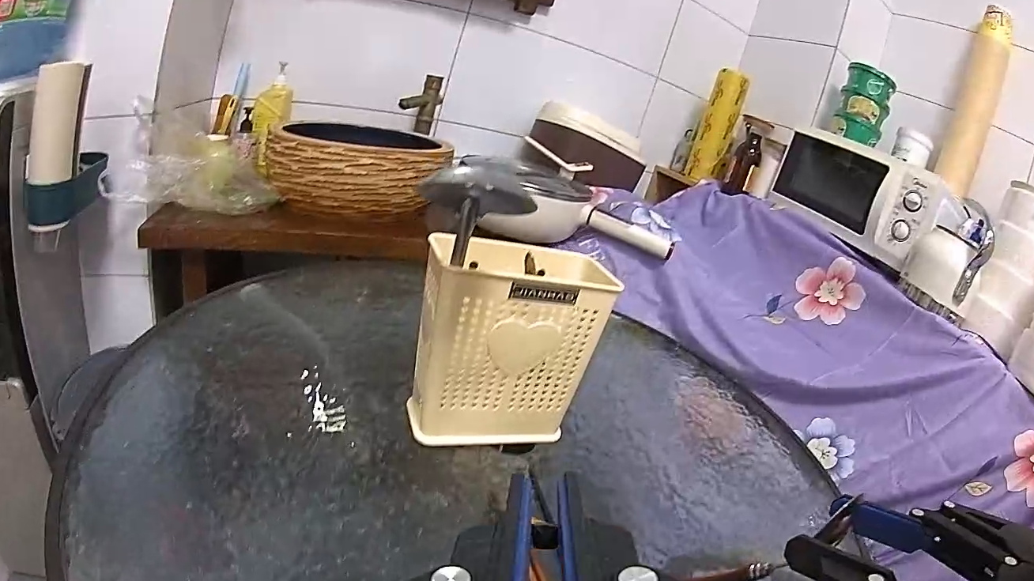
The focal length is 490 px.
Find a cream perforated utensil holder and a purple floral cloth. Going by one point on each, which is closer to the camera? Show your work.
Cream perforated utensil holder: pixel (507, 340), depth ≈ 35.8 cm
Purple floral cloth: pixel (902, 404), depth ≈ 70.4 cm
Depths: 35.8 < 70.4
Closer to the camera: cream perforated utensil holder
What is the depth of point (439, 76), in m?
1.057
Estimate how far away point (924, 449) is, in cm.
64.7
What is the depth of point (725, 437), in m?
0.538
